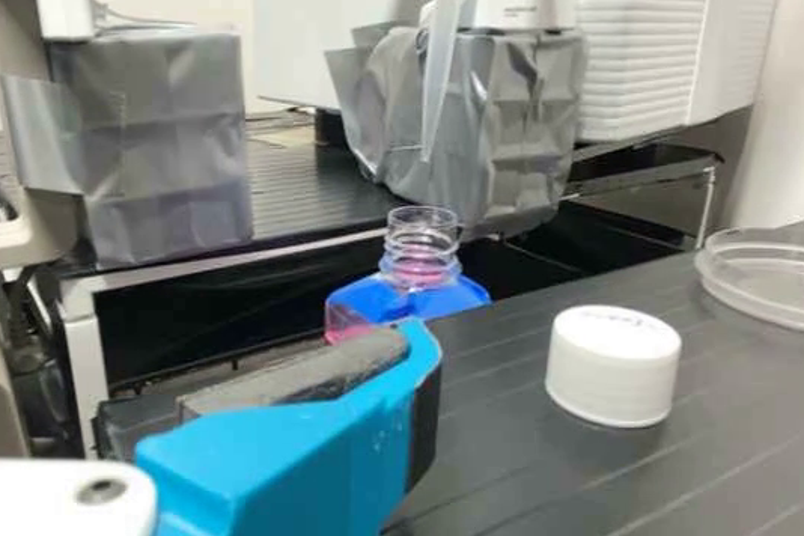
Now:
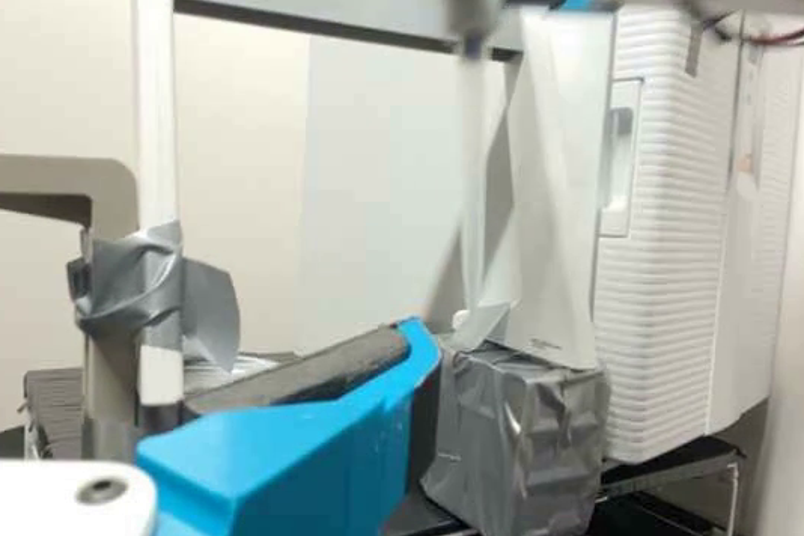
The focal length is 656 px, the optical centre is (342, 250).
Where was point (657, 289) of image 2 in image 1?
out of view
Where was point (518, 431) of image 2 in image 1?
[485, 97]
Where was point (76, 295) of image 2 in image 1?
out of view
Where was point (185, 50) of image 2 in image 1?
out of view
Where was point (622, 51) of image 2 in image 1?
out of view
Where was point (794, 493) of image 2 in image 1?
[767, 198]
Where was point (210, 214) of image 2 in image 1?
out of view
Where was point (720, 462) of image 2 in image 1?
[696, 165]
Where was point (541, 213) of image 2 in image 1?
out of view
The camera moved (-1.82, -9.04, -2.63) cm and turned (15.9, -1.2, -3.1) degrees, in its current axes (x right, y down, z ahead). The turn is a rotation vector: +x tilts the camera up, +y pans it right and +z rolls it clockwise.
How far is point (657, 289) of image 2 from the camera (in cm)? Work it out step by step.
Same point in image 1: out of view, so can't triangulate
Depth by eye ≈ 46.8 cm
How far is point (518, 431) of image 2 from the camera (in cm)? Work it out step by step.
Same point in image 1: (485, 97)
Lens distortion: small
Corrected for the turn = (485, 97) rotated by (-15.9, 1.2, 3.1) degrees = (499, 290)
Parallax in y = 290 - 431 = -141 px
Pixels from centre = 290 - 250 = 40 px
Depth = (focal length · move down - pixels from centre · move ahead) / parallax = (656 · (-9.04) - 40 · (-2.63)) / (-141) = (-5930.24 - (-105.2)) / (-141) = -5825.04 / (-141) = 41.3 cm
